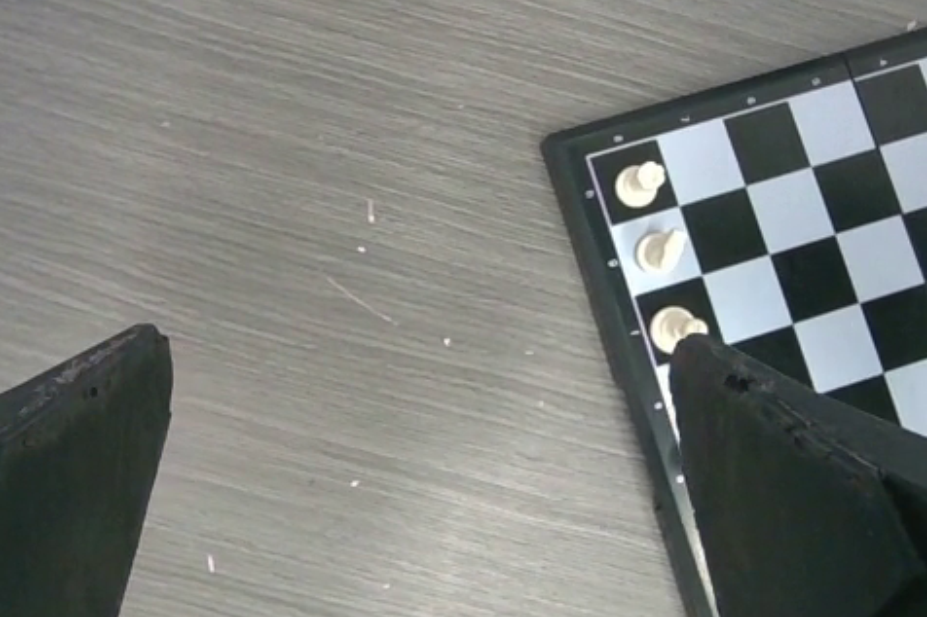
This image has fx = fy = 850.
In which lateral direction, left or right, does the board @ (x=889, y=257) sit relative to the gripper?
=> It's right for the board.
From the tips of the fingers, how far is it to the white pawn @ (x=641, y=180)?
=> Estimated at 21.7 centimeters.
Would a 20 centimeters advance of the TCP along its approach vector fall short of the board?
=> Nope.
